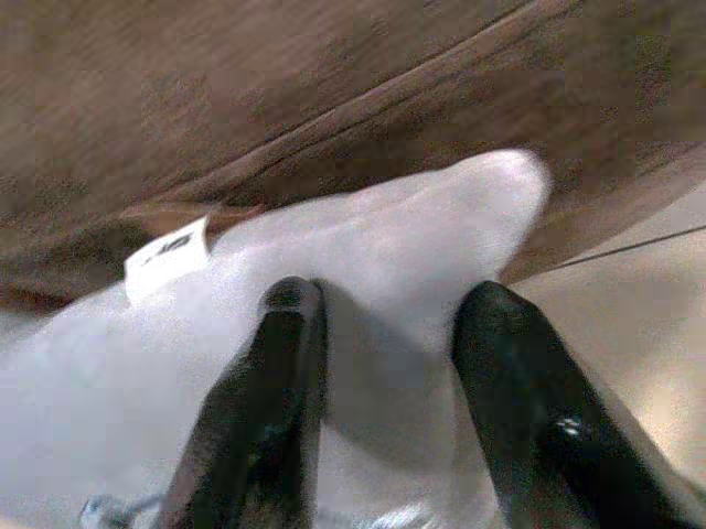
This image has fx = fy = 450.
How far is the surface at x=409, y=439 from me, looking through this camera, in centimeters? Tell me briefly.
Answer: Relative to the camera, the surface at x=409, y=439 sits at a depth of 10.2 cm.
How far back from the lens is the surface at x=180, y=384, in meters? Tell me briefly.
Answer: The surface at x=180, y=384 appears at a camera distance of 0.122 m.
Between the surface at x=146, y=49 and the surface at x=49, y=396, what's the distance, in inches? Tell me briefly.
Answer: distance from the surface at x=146, y=49 to the surface at x=49, y=396 is roughly 4.5 in
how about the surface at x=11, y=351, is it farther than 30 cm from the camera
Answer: no
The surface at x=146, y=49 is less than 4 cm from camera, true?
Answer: no
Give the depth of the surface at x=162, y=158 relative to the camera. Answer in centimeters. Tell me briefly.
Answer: The distance from the camera to the surface at x=162, y=158 is 11.8 cm.
